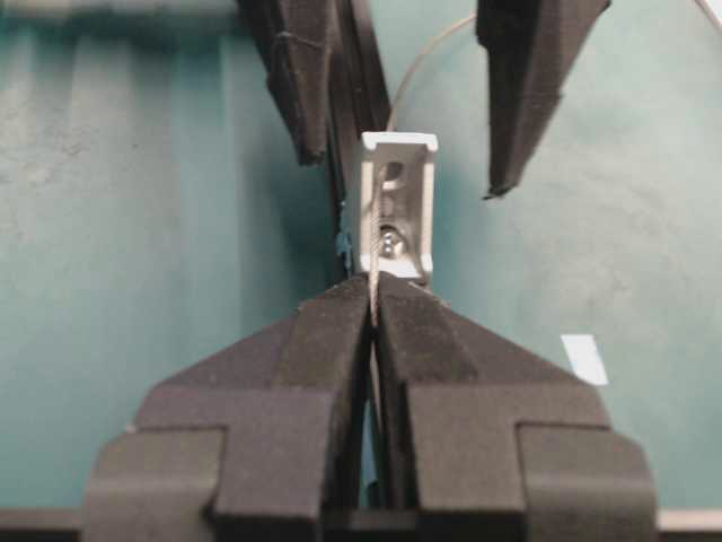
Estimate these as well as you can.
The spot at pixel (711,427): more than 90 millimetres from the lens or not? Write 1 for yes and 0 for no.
1
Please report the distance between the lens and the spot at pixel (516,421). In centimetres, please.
Roughly 8 centimetres
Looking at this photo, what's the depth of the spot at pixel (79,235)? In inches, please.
Roughly 9 inches
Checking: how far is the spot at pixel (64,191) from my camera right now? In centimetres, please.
Roughly 23 centimetres
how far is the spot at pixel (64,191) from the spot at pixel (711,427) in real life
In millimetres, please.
Roughly 215 millimetres
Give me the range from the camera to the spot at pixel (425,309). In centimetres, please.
Roughly 13 centimetres
